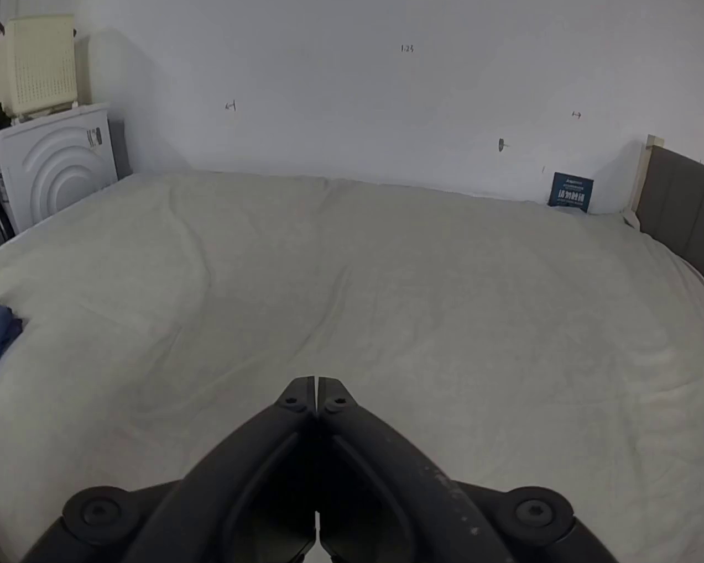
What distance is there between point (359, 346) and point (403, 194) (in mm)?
624

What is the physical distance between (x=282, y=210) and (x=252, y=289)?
0.333 m

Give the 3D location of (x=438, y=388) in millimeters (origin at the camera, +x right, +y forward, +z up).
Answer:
(102, 349, -126)

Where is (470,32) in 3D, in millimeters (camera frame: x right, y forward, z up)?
(394, 724, 755)

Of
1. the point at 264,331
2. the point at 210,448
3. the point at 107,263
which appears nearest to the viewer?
the point at 210,448

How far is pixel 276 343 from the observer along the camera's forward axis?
1.280 ft

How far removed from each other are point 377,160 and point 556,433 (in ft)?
3.101

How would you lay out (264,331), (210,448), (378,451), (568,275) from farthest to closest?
(568,275) > (264,331) > (210,448) > (378,451)

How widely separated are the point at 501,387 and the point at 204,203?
0.791 meters

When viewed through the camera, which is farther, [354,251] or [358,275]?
[354,251]

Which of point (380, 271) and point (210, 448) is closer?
point (210, 448)

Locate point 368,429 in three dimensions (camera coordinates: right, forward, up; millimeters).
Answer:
(5, 81, -41)

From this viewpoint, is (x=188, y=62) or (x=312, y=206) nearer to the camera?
(x=312, y=206)

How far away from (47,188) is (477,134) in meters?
1.544

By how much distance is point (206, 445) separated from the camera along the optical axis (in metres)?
0.267

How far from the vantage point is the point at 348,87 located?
0.892m

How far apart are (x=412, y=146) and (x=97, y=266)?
0.961 m

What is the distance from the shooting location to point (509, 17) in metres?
0.667

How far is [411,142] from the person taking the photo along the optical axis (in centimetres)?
96.1

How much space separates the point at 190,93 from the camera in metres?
0.967

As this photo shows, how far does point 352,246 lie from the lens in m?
0.610

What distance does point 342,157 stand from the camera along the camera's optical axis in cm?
102.7

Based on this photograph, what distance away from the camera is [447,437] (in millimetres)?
298
